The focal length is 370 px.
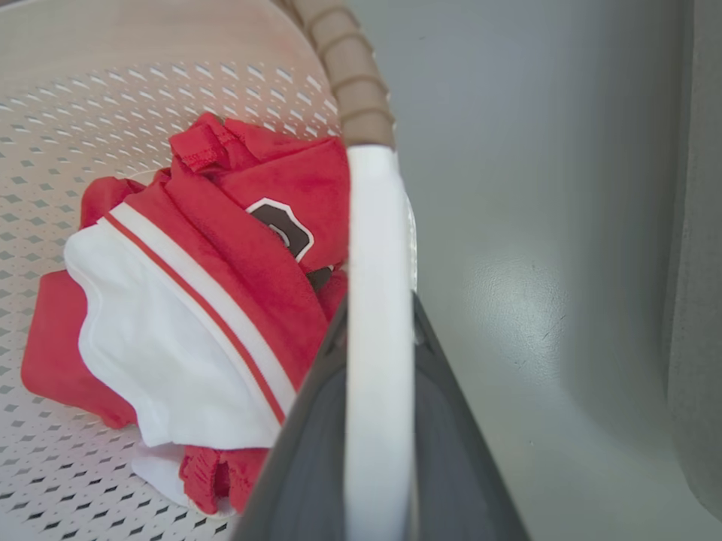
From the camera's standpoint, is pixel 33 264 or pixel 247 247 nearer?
pixel 247 247

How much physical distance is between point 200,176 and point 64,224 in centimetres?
11.9

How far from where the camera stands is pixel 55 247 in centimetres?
22.4

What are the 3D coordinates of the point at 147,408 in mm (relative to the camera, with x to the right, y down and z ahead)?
(-103, 67, 177)

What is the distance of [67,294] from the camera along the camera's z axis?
19.9 cm

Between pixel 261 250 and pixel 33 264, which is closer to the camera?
pixel 261 250

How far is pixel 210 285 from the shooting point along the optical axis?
15.8cm

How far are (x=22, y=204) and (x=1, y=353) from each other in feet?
0.289

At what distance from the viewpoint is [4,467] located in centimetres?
18.0

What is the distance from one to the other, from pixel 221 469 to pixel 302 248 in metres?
0.110

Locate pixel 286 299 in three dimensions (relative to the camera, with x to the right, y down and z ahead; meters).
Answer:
(-0.032, 0.013, 0.160)

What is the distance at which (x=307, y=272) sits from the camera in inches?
6.84

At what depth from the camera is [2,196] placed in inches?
7.73

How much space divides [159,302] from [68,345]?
8.1cm

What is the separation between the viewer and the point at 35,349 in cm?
19.8

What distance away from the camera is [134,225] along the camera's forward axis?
0.165 m

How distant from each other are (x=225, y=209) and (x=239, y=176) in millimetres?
16

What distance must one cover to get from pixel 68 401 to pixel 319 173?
19.1 centimetres

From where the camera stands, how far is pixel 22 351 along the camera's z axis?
215 mm

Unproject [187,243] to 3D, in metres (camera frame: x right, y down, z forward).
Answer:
(-0.077, -0.012, 0.165)
